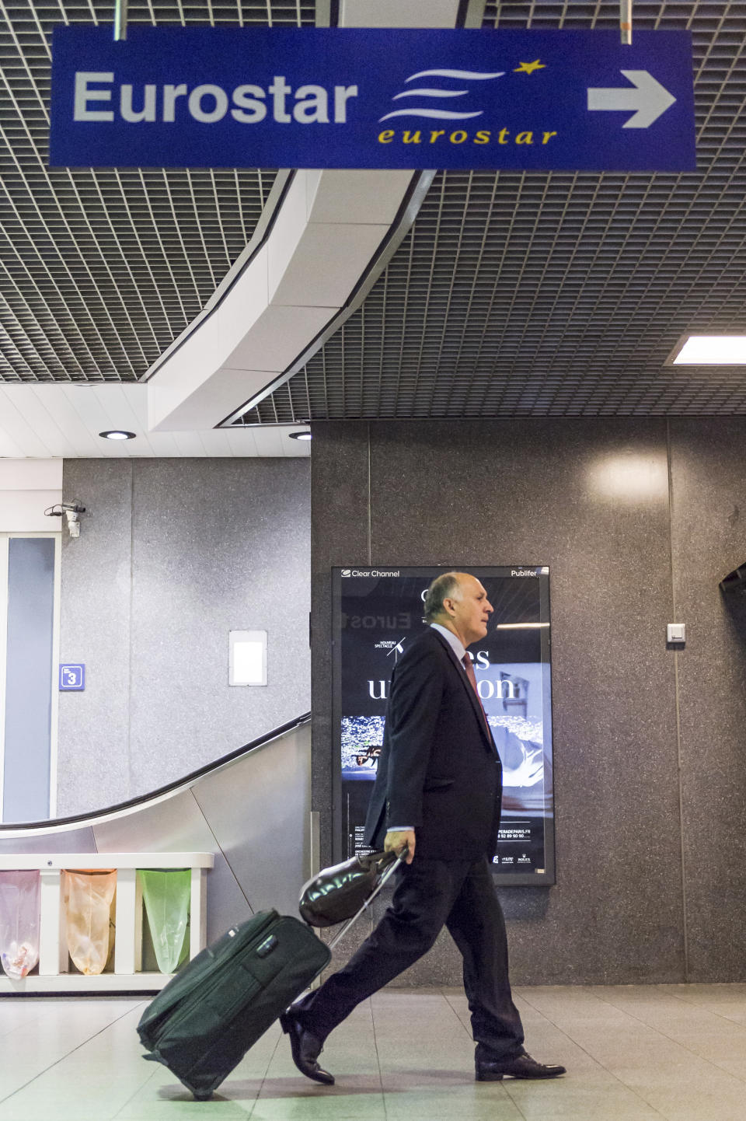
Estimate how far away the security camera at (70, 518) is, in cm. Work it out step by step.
Edges: (44, 510), (85, 510)
True span ≈ 30.0 cm
Apparent span = 85 - 44 = 41 px
Focal length ≈ 1160 px
Distance = focal length × true span / apparent span = 1160 × 30.0 / 41 = 848.8 cm
